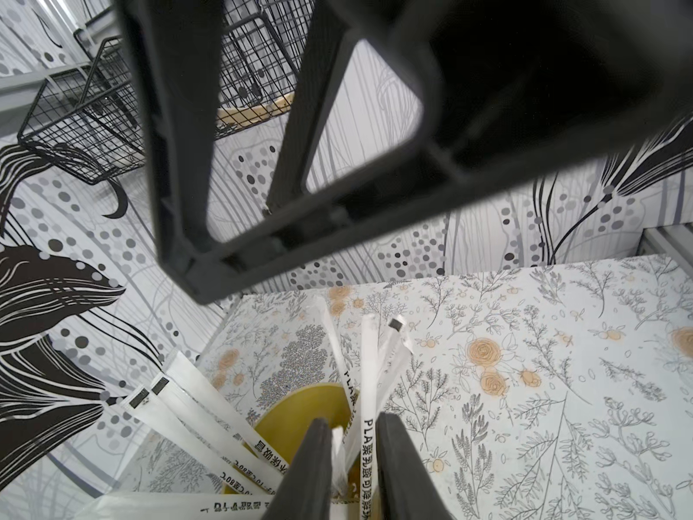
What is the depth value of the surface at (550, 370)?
Approximately 32.2 cm.
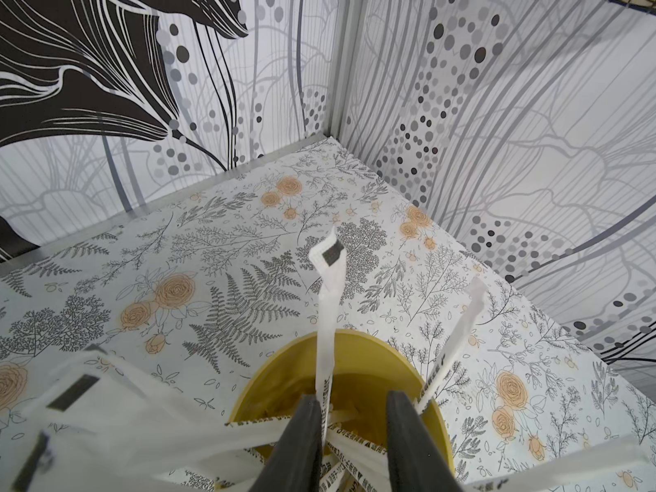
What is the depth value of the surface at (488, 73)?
Approximately 35.2 cm.
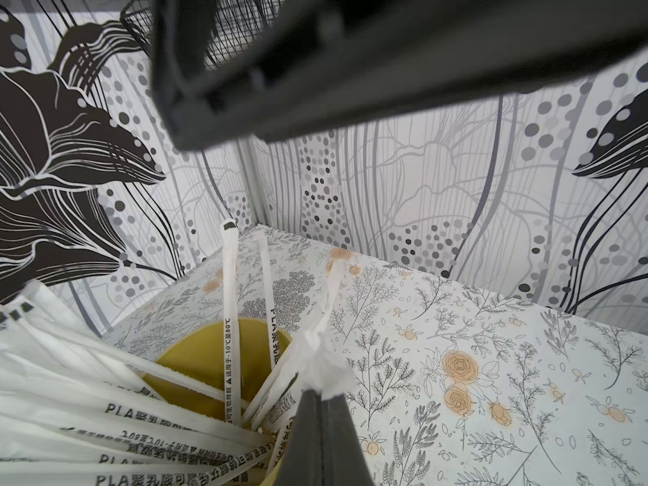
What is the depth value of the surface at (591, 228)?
Approximately 35.9 cm.
